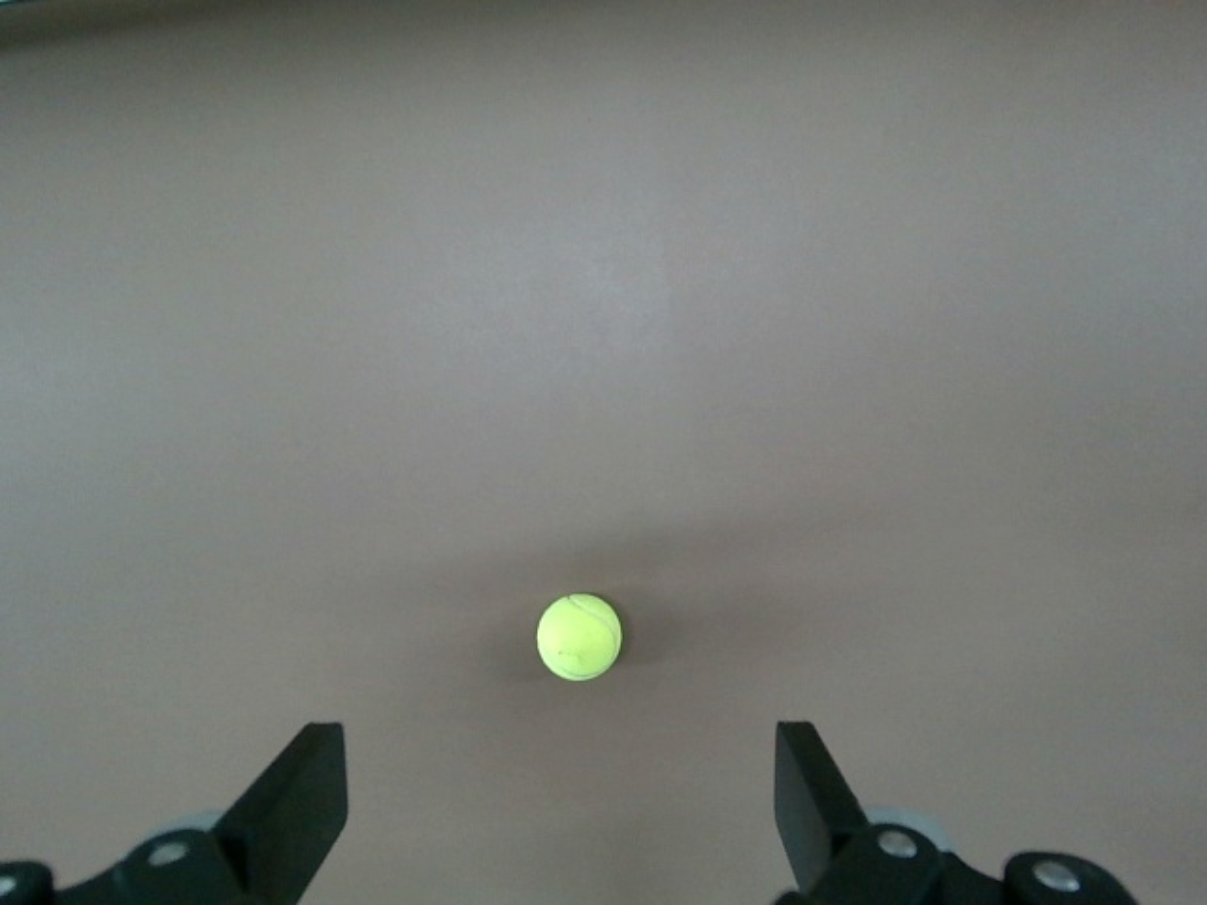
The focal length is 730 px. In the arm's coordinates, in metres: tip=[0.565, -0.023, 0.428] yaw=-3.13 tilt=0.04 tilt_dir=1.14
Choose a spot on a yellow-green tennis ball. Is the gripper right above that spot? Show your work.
Yellow-green tennis ball: at (579, 626)
Where the gripper would land: (606, 473)
Offset right in the image ≈ -0.021 m
Offset up in the image ≈ -0.113 m
Image right, in the arm's axes = (cos(yaw), sin(yaw)) = (cos(-3.13), sin(-3.13)) = (-1.000, -0.012)
Image up, in the arm's axes = (-sin(yaw), cos(yaw)) = (0.012, -1.000)
Move = offset right × image right + offset up × image up = -0.021 × (-1.000, -0.012) + (-0.113) × (0.012, -1.000) = (0.020, 0.113) m
Goal = tip + move = (0.565, -0.023) + (0.020, 0.113) = (0.585, 0.090) m
Length of the move = √(0.020² + 0.113²) = 0.115 m
Lined up (within 0.02 m)? 0.115 ≥ 0.02, so no
